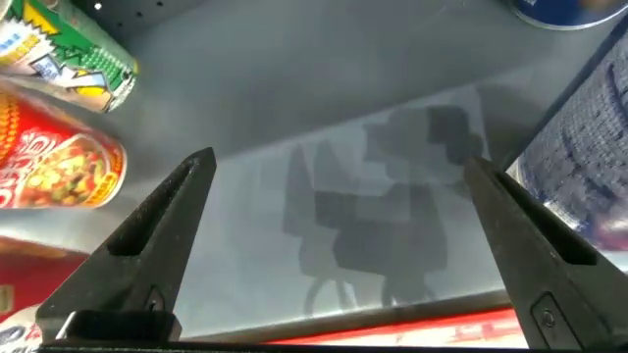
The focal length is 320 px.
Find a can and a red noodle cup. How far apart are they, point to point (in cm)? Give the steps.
Can: at (64, 59), depth ≈ 24.5 cm
Red noodle cup: at (62, 161), depth ≈ 22.4 cm
Offset in the image plane ≈ 8.2 cm
Depth offset = 24.5 − 22.4 = 2.1 cm
Distance = √(offset in the image plane² + depth offset²) = √(8.2² + 2.1²) = 8.5 cm
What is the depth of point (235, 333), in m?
0.209
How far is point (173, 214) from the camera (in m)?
0.092
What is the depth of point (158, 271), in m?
0.084
